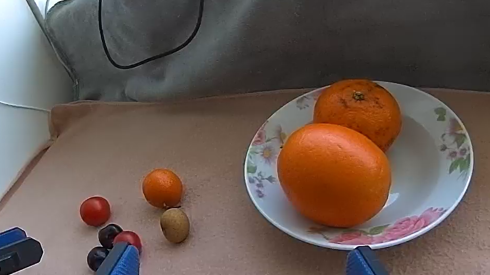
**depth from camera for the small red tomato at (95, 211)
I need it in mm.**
I'd say 302 millimeters.

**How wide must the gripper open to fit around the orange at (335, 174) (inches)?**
Looks like 2.9 inches.

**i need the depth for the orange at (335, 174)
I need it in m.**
Its depth is about 0.180 meters.

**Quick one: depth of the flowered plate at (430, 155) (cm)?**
21.8 centimeters, roughly.

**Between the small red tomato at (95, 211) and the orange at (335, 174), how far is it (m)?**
The distance is about 0.240 meters.

